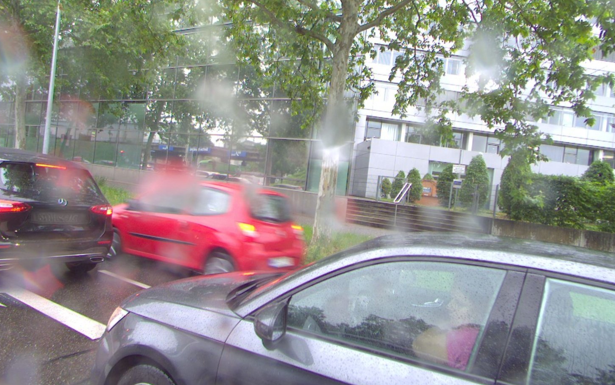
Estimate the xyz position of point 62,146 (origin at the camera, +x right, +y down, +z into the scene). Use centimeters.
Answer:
(-2866, -517, 4826)

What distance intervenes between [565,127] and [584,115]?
144 feet

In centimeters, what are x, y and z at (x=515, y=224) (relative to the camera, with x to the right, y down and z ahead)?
(786, 117, 1589)

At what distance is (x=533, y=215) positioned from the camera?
15.8m

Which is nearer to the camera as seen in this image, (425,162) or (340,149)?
(340,149)

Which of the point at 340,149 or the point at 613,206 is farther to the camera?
the point at 613,206

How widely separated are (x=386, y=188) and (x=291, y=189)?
16.4 m

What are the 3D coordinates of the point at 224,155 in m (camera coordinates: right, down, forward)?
(-4.71, -2.04, 23.42)

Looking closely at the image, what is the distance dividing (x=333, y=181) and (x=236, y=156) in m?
13.9

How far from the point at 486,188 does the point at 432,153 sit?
61.0 feet

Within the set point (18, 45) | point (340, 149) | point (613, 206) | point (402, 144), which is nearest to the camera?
point (340, 149)

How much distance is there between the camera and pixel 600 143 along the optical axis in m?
46.1

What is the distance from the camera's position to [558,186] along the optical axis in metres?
15.4

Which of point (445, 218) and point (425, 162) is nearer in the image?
point (445, 218)

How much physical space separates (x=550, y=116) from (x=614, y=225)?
7.76 m

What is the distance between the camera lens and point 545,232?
15.4 metres

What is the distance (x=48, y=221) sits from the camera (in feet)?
15.4

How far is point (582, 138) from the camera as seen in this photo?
4585 centimetres

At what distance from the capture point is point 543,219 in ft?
51.5

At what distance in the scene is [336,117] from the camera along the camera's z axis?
9796 mm

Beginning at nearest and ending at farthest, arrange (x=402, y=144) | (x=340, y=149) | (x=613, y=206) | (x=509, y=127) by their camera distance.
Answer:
1. (x=509, y=127)
2. (x=340, y=149)
3. (x=613, y=206)
4. (x=402, y=144)

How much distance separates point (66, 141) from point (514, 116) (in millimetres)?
51473

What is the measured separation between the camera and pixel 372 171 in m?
37.7
